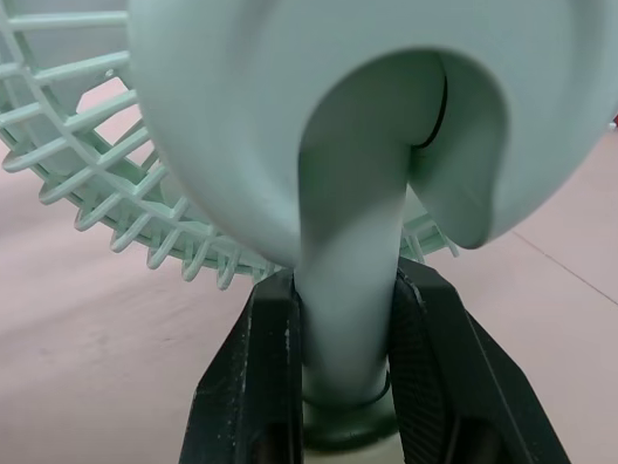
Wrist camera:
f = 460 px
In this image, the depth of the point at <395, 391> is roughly 3.0 inches.
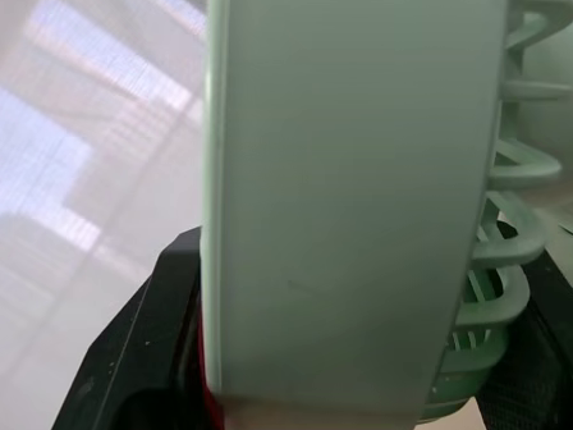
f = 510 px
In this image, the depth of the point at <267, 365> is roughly 2.4 inches.
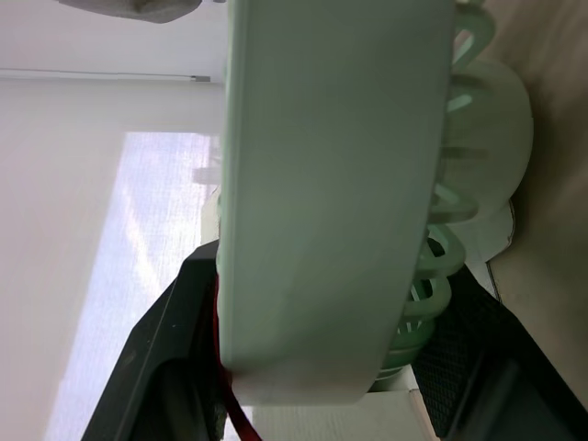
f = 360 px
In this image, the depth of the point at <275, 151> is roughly 2.2 inches.
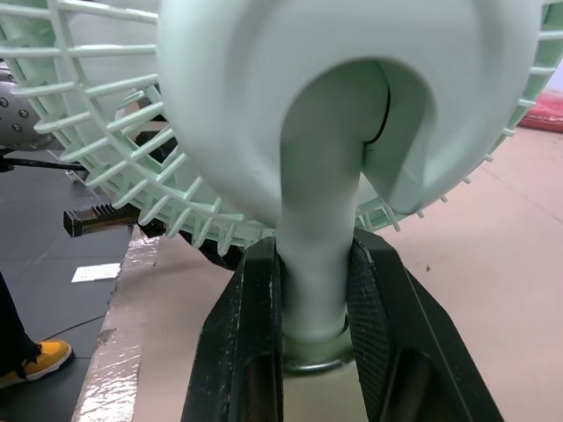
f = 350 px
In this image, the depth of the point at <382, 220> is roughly 4.2 inches.
